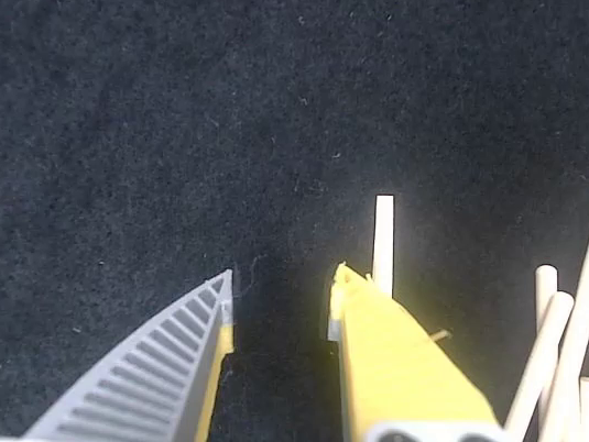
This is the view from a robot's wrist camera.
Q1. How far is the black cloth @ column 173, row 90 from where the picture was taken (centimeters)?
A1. The black cloth @ column 173, row 90 sits about 13.0 centimeters away.

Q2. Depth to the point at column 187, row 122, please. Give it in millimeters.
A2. The camera is 131 millimeters from the point at column 187, row 122.

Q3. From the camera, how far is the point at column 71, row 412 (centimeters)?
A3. I'd say 8.2 centimeters.

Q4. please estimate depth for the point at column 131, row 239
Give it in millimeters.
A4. It's about 132 millimeters away.

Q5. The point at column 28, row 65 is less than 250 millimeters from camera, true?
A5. Yes.

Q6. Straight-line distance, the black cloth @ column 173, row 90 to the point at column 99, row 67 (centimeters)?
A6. Roughly 1.9 centimeters.

